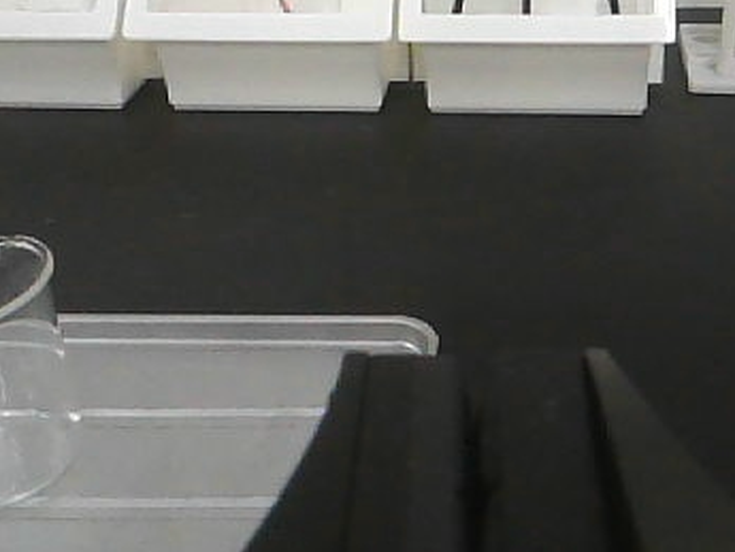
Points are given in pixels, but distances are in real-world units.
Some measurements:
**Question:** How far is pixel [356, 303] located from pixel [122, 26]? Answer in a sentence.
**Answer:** A string stretched from pixel [356, 303] to pixel [122, 26] would measure 25.8cm.

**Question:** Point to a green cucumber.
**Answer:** No green cucumber in view, so I can't say.

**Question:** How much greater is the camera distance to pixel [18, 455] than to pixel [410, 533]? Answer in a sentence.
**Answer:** Pixel [18, 455] sits deeper in the scene than pixel [410, 533], by 29.2cm.

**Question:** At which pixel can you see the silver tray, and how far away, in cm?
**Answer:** [222, 527], 34.4cm

